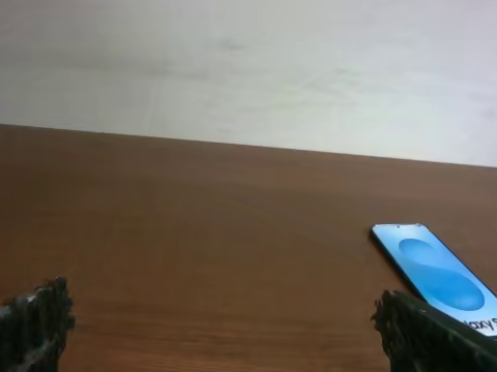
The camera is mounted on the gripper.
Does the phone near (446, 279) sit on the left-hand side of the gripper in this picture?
No.
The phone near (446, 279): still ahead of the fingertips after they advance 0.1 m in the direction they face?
Yes.
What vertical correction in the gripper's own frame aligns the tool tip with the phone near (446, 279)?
0.167 m down.
